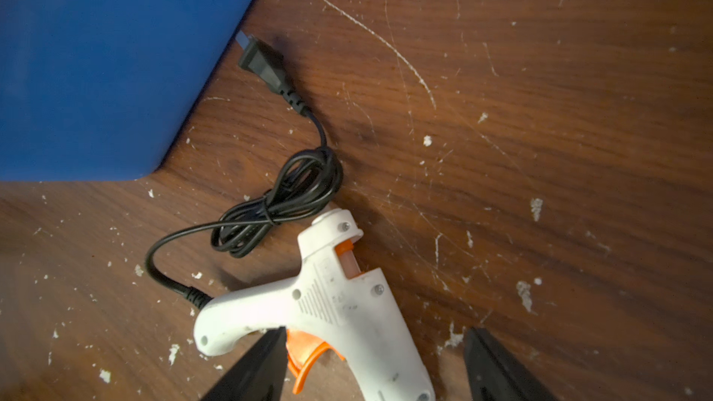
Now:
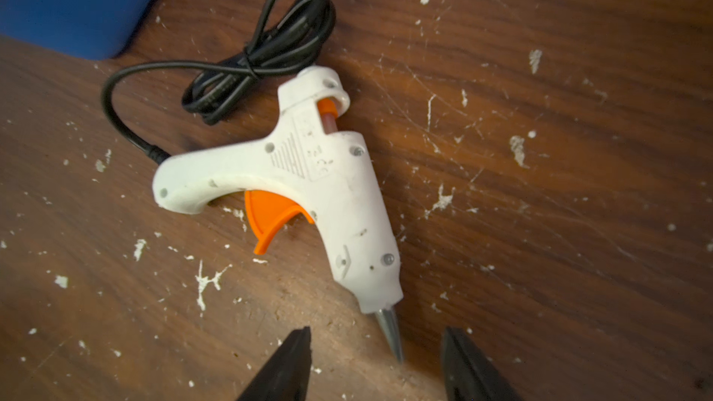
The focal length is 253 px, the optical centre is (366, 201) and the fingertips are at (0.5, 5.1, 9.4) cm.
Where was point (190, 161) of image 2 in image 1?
[225, 309]
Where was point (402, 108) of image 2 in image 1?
[410, 243]
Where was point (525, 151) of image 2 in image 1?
[532, 297]
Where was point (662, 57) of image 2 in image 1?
[664, 215]
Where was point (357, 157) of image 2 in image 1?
[379, 297]
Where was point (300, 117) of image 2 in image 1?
[321, 264]
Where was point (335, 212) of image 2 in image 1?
[366, 357]
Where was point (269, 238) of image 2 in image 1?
[305, 375]
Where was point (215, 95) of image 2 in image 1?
[240, 239]
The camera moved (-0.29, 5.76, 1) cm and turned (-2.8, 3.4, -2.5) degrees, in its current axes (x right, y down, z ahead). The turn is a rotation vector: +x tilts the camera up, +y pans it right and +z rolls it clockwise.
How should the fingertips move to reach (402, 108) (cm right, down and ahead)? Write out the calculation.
Same point in image 1: (410, 243)
Lens distortion: small
Corrected for the turn = (410, 243) rotated by (2.8, -3.4, 2.5) degrees = (393, 232)
Disparity in y = 232 - 108 = 124 px
Pixels from centre = 232 - 201 = 31 px
Depth = (focal length * move down - pixels from centre * move ahead) / disparity = (253 * 5.76 - 31 * 1) / 124 = (1457.28 - 31) / 124 = 1426.28 / 124 = 11.5 cm
Right of the camera ≈ 1.6 cm
Down from the camera ≈ -4.0 cm
Offset = (right, down, depth) - fingertips = (1.6, -4.0, 11.5) - (0.5, 5.1, 9.4) = (1.1, -9.1, 2.1) cm
If I closed now, would that point be between the fingertips? no
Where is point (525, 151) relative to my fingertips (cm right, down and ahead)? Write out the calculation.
Same point in image 1: (532, 297)
Lens distortion: small
Corrected for the turn = (532, 297) rotated by (2.8, -3.4, 2.5) degrees = (505, 286)
Disparity in y = 286 - 151 = 135 px
Pixels from centre = 286 - 201 = 85 px
Depth = (focal length * move down - pixels from centre * move ahead) / disparity = (253 * 5.76 - 85 * 1) / 135 = (1457.28 - 85) / 135 = 1372.28 / 135 = 10.2 cm
Right of the camera = (x - centre x) * depth / focal length = (525 - 366) * 10.2 / 253 = 6.4 cm
Down from the camera = (y - centre y) * depth / focal length = (151 - 201) * 10.2 / 253 = -2.0 cm
Offset = (right, down, depth) - fingertips = (6.4, -2.0, 10.2) - (0.5, 5.1, 9.4) = (5.9, -7.1, 0.8) cm
If I closed now, would that point be between the fingertips? no
